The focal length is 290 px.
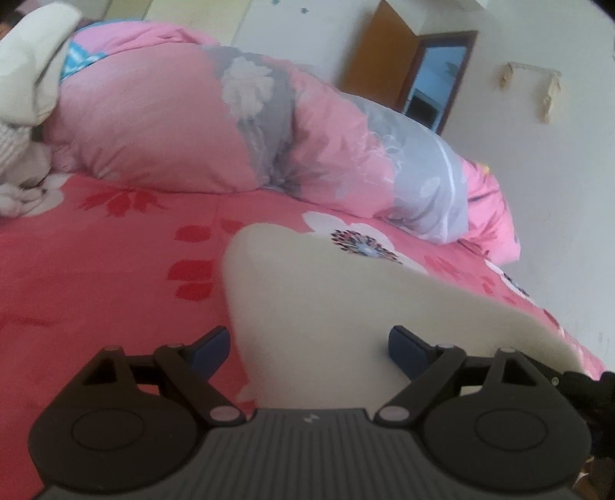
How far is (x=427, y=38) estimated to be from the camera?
195.9cm

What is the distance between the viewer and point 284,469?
0.142 feet

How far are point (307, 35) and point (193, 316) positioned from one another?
264.2cm

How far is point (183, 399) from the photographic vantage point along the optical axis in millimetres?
66

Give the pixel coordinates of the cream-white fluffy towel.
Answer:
(319, 308)

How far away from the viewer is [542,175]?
1158 mm

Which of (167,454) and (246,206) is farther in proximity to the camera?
(246,206)

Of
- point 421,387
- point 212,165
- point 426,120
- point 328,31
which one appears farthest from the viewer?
point 426,120

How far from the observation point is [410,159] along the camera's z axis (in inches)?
20.77

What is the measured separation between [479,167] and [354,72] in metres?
1.853

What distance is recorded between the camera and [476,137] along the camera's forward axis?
1.588 m

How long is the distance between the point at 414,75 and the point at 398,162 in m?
2.599

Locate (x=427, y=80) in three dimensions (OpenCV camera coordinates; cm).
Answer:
(117.9, -182.3, 225.6)

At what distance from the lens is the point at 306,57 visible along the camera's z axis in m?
2.028

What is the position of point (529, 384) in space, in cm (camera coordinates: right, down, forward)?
(7.1, 3.9, 6.6)

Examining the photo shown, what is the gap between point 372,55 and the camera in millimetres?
1950

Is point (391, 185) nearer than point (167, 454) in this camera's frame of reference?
No

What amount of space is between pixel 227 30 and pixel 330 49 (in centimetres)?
98.2
